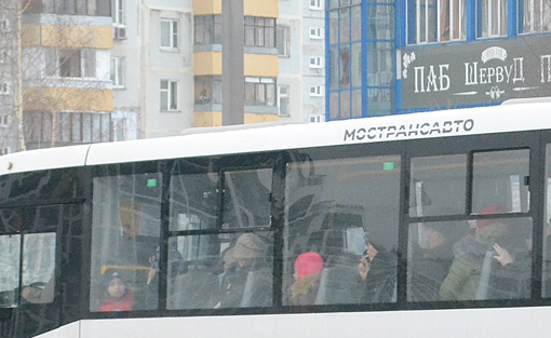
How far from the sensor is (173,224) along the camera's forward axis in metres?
14.2

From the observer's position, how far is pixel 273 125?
13917mm

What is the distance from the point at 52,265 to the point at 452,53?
2110 inches

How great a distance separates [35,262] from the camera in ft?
50.5

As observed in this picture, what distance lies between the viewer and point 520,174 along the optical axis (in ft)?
39.5

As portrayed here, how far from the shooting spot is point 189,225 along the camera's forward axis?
46.1ft

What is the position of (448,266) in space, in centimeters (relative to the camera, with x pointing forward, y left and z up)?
(1233, -107, -60)

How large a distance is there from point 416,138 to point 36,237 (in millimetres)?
3903

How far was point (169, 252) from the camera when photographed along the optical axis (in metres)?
14.2

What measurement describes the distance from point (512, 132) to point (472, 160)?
0.35 meters

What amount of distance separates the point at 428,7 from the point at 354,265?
189 ft

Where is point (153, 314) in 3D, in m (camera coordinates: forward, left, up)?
(14.23, 0.85, -1.03)

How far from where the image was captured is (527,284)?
466 inches

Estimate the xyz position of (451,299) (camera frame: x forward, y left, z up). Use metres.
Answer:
(12.26, -1.07, -0.80)

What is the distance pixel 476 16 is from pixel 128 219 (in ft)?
177

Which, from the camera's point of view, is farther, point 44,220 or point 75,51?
point 75,51

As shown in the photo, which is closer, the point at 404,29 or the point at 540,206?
the point at 540,206

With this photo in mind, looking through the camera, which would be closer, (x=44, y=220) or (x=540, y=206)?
(x=540, y=206)

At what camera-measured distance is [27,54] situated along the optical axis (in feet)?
234

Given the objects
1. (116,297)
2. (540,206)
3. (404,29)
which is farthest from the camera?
(404,29)

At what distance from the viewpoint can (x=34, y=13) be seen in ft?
252

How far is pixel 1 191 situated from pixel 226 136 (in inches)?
104

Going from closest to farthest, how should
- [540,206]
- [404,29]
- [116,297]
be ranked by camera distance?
[540,206]
[116,297]
[404,29]
